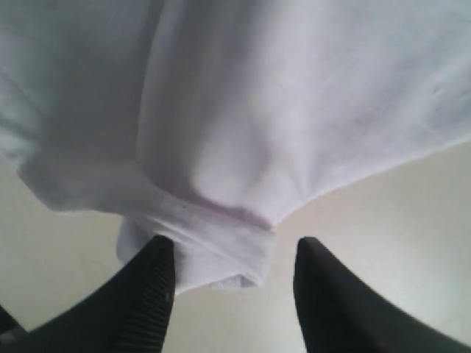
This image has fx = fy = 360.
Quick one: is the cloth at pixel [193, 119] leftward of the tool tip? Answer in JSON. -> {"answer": true}
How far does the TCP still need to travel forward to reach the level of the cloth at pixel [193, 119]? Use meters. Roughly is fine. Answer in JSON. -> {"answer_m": 0.02}
